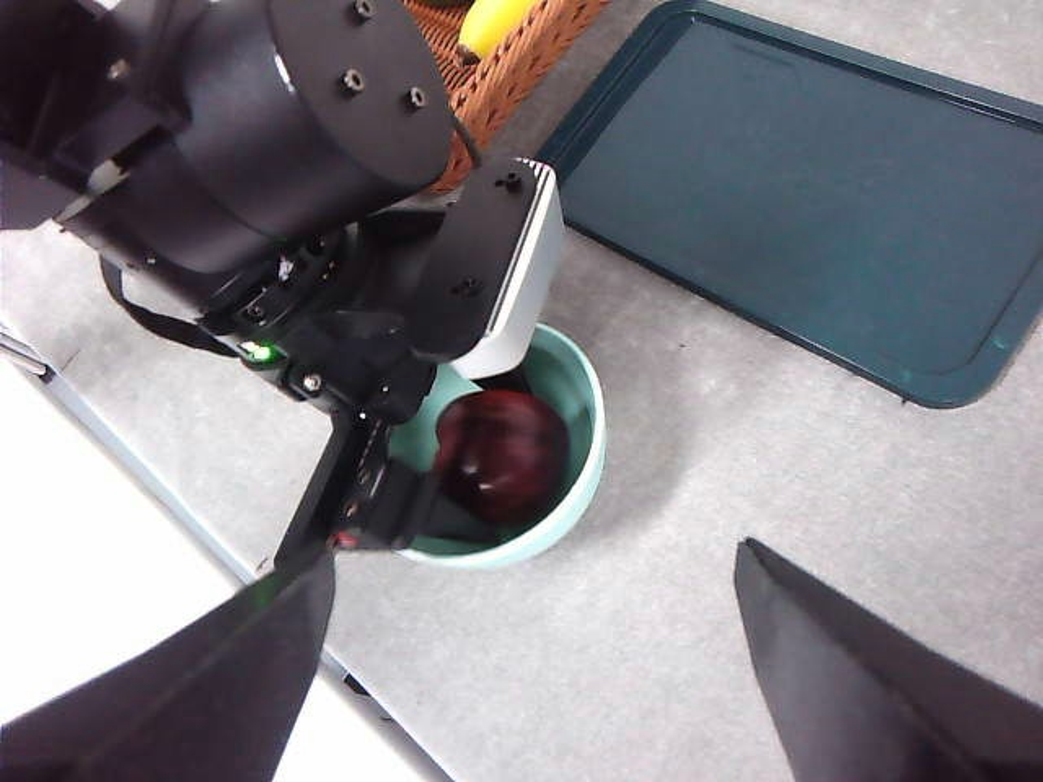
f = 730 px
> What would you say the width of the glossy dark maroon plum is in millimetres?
57 mm
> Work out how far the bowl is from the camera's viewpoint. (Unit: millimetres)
The camera is 338 mm from the bowl.
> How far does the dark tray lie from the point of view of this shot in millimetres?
374 mm.
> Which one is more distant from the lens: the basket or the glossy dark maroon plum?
I'd go with the basket.
